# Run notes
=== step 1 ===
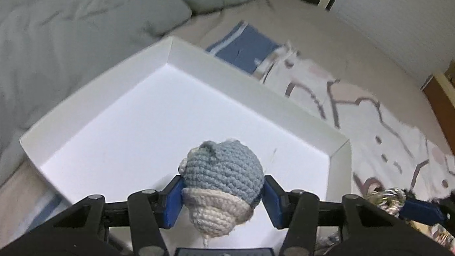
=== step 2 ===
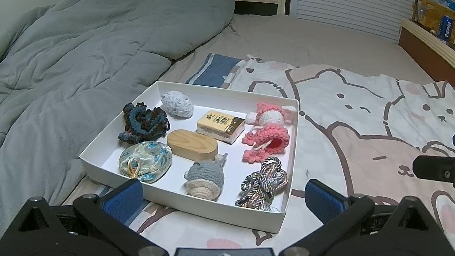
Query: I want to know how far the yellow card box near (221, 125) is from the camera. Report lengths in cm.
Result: It's 42.2cm away.
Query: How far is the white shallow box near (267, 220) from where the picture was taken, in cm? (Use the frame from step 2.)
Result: Close to 27.3cm.
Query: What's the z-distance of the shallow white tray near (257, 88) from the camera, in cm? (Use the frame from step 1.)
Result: It's about 34.1cm away.
